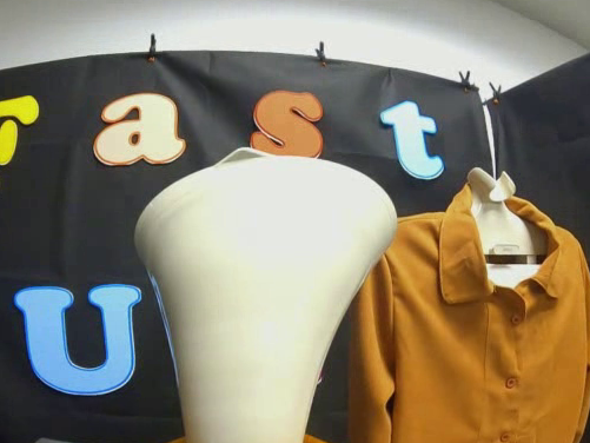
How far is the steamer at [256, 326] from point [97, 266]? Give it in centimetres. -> About 84.7 centimetres.
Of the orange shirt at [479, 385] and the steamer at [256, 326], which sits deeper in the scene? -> The orange shirt.
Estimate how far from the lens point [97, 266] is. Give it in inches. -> About 32.2 inches.
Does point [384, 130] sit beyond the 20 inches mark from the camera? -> Yes.
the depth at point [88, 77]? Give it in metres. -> About 0.893 metres.
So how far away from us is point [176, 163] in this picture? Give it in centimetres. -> About 91.4 centimetres.
